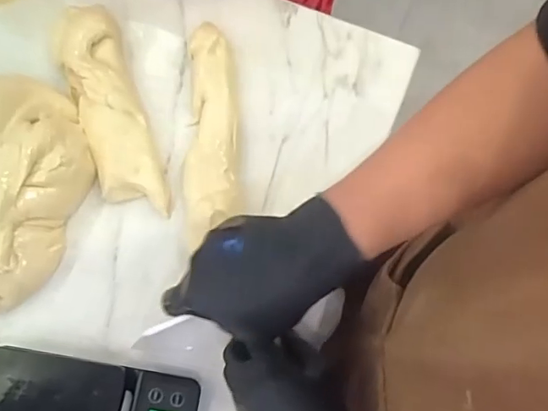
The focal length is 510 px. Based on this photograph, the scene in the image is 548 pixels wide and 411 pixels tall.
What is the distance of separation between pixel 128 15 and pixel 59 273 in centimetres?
31.5

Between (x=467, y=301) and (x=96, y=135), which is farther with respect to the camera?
(x=96, y=135)

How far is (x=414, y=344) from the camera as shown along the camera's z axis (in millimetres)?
343

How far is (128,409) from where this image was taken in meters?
0.461

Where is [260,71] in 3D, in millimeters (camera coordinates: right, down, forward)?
(-16, -150, 573)

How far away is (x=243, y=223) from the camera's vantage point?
383 millimetres

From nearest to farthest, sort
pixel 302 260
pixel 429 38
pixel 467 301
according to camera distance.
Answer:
pixel 467 301
pixel 302 260
pixel 429 38

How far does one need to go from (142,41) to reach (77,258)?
0.835ft

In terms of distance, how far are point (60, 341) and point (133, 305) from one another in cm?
7.4

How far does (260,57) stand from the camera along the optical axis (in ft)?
1.913

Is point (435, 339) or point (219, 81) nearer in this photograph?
point (435, 339)

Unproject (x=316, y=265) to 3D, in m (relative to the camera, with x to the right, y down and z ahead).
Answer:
(0.029, 0.040, 0.346)

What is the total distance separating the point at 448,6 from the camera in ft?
6.098

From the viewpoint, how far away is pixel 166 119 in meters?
0.559

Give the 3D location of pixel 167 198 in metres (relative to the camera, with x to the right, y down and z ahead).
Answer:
(-0.108, -0.007, 0.520)

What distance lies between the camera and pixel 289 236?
364 mm

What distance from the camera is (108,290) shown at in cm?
51.0

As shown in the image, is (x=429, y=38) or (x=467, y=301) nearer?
(x=467, y=301)

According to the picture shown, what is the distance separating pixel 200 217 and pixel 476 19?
170.5 cm

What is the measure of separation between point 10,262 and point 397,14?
1.657 m

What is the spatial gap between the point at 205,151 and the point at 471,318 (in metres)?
0.327

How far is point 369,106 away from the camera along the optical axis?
1.900 ft

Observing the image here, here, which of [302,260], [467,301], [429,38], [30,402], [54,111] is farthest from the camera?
[429,38]
